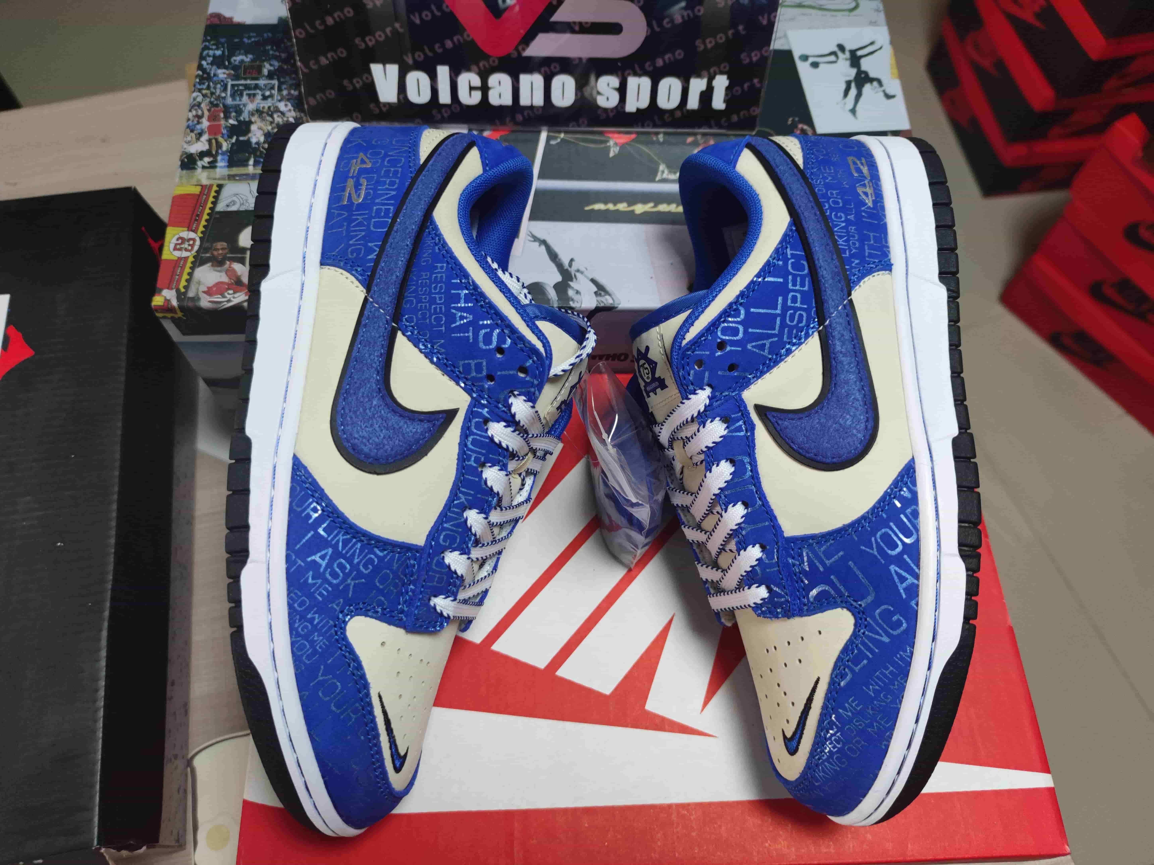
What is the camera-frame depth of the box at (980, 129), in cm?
156.9
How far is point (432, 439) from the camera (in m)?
0.269
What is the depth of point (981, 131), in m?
1.521
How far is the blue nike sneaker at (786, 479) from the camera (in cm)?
32.7
